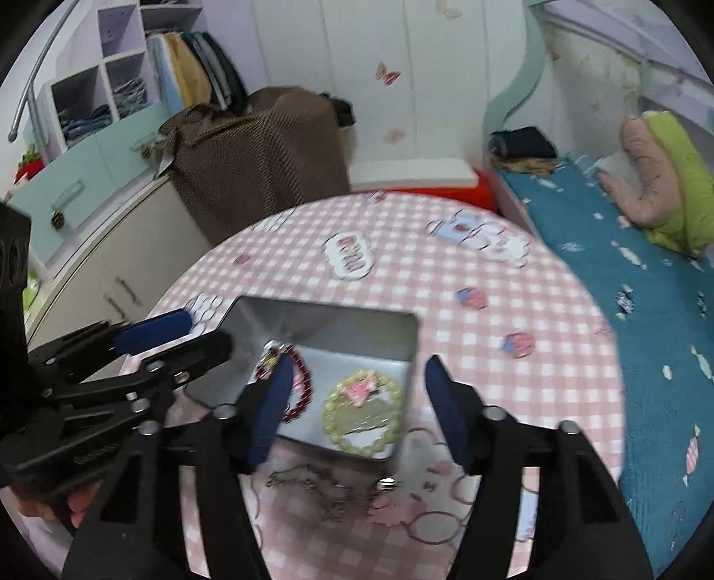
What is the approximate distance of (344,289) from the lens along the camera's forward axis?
0.293 meters

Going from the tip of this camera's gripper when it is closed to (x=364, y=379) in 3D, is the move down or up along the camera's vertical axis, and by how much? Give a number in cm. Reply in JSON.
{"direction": "down", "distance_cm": 3.3}

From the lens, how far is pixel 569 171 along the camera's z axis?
102.0 centimetres

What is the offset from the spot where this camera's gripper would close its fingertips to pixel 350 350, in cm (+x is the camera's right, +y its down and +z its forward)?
(-0.6, 1.4, 9.6)

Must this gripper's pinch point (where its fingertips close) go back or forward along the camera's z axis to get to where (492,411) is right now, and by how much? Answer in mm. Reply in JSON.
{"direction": "back", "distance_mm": 58}

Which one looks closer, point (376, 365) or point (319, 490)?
point (319, 490)

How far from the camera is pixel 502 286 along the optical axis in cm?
25.9

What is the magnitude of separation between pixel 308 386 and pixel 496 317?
18.0 centimetres

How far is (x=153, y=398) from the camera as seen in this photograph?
7.6 centimetres

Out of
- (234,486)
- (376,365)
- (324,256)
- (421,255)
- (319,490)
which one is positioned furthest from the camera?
(324,256)

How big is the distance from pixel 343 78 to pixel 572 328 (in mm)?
1429

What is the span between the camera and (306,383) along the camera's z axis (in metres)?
0.216

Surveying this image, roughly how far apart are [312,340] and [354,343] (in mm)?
38

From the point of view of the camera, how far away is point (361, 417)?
18.9cm

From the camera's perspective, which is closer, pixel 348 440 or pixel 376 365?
pixel 348 440

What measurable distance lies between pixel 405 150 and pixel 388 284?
1303 millimetres

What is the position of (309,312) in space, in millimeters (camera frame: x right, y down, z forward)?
(-34, 16, 198)

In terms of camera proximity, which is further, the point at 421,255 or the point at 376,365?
the point at 421,255

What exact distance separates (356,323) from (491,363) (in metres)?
0.118

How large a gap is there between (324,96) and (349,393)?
1.196 metres

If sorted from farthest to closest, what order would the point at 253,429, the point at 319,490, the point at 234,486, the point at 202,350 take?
1. the point at 319,490
2. the point at 202,350
3. the point at 253,429
4. the point at 234,486

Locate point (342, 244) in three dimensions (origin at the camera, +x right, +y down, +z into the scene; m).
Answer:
(-0.019, -0.057, 0.350)

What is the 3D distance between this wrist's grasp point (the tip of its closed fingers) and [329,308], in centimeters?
6.7

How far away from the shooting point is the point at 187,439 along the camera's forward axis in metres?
0.061

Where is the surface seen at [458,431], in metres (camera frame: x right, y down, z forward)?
(0.032, 0.044, 0.074)

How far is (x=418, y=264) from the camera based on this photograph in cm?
30.1

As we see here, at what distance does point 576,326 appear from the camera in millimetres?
206
